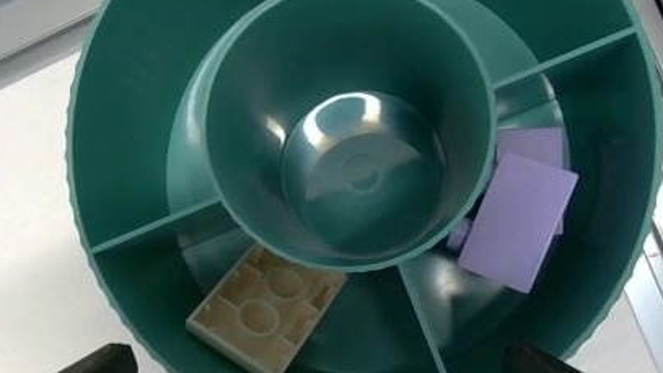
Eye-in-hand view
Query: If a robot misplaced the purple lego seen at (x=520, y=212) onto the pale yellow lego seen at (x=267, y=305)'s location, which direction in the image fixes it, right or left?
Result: Right.
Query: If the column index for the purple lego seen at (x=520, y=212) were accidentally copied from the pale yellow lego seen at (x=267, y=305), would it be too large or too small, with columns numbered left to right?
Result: Too small.
